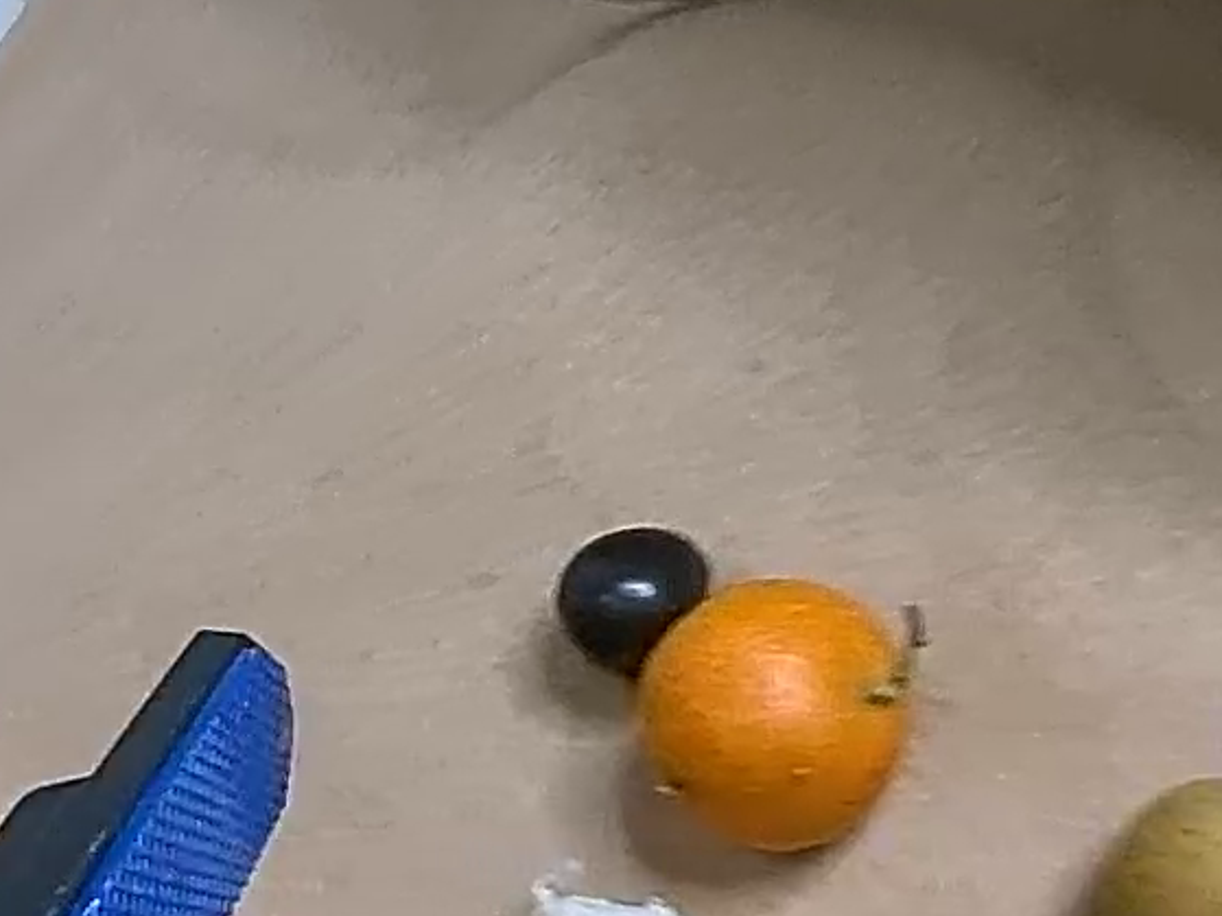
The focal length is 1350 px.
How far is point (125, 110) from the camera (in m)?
0.318
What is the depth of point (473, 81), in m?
0.280
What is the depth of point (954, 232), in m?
0.224
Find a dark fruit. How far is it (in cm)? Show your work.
Position in the image: (632, 580)
Opposite edges: (578, 646), (676, 534)
Size in the image = √((676 − 578)² + (646 − 534)²) = 149 px
Actual size ≈ 2.2 cm
Depth = focal length × actual size ÷ size in the image = 1350 × 2.2 ÷ 149 = 19.9 cm
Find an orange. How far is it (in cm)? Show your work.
Position in the image: (779, 678)
Opposite edges: (666, 634), (885, 779)
Size in the image = √((885 − 666)² + (779 − 634)²) = 263 px
Actual size ≈ 3.4 cm
Depth = focal length × actual size ÷ size in the image = 1350 × 3.4 ÷ 263 = 17.5 cm
